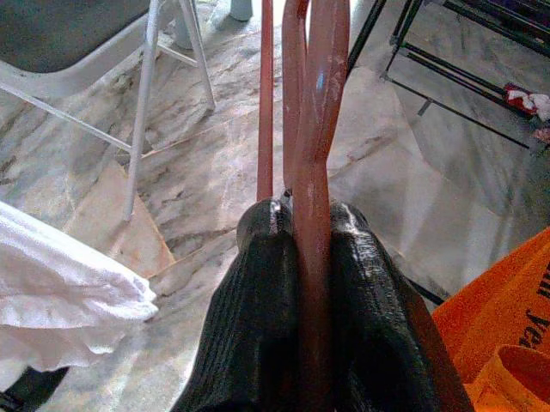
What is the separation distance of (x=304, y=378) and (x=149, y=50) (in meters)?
0.645

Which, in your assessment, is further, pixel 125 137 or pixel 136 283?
pixel 125 137

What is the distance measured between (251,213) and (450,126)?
1.111m

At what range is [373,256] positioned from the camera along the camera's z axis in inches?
2.54

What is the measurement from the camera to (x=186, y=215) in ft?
2.679

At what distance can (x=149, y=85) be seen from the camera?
2.061 feet

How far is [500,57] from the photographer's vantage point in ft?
3.907

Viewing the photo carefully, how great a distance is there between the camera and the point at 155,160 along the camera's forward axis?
871 millimetres

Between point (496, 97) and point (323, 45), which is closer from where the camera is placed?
point (323, 45)

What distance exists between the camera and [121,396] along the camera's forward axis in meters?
0.641

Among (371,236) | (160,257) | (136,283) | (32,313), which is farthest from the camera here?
(160,257)

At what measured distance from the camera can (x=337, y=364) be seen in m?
0.061

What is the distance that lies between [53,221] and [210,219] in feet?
1.132

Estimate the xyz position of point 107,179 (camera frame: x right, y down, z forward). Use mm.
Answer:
(-402, -55, 833)

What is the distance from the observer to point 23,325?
0.370 meters

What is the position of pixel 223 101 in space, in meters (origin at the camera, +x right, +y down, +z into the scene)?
(-0.147, -0.285, 0.980)

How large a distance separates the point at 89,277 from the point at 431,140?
936 millimetres

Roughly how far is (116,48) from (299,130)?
1.897 ft

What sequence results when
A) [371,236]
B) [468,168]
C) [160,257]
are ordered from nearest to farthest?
[371,236], [160,257], [468,168]

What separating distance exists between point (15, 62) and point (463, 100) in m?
1.129

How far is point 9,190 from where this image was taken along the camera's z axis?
2.611 feet

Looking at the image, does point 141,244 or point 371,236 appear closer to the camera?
point 371,236

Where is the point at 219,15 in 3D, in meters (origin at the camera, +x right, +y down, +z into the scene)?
(-0.182, -0.612, 1.135)
